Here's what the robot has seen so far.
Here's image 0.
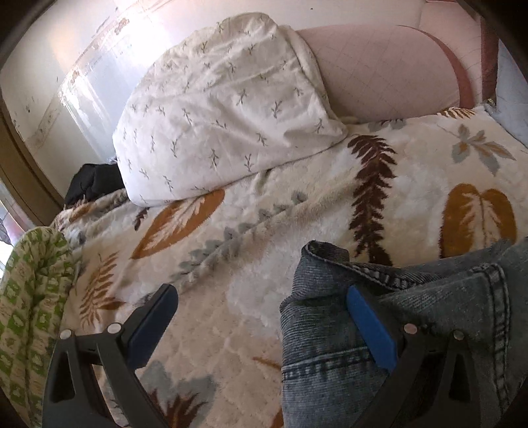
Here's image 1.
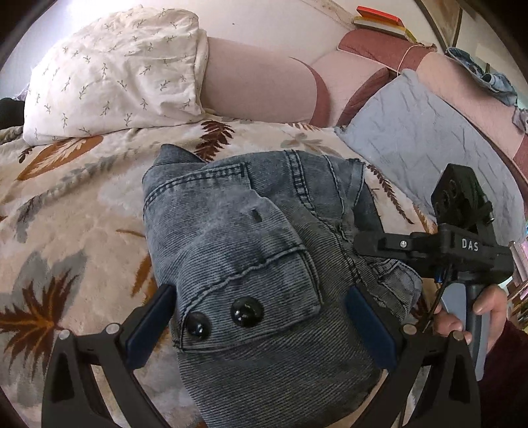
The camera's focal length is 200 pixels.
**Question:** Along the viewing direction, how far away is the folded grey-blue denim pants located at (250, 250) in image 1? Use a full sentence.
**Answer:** From where the picture was taken, the folded grey-blue denim pants located at (250, 250) in image 1 is about 9.7 centimeters away.

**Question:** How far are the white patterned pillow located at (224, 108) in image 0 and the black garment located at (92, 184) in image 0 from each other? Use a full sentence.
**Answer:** The 3D distance between the white patterned pillow located at (224, 108) in image 0 and the black garment located at (92, 184) in image 0 comes to 39.8 centimeters.

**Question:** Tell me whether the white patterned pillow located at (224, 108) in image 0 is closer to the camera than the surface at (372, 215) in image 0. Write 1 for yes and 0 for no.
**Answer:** 0

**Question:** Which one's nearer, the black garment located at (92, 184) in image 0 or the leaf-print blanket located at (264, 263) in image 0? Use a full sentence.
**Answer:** From the camera's viewpoint, the closer of the black garment located at (92, 184) in image 0 and the leaf-print blanket located at (264, 263) in image 0 is the leaf-print blanket.

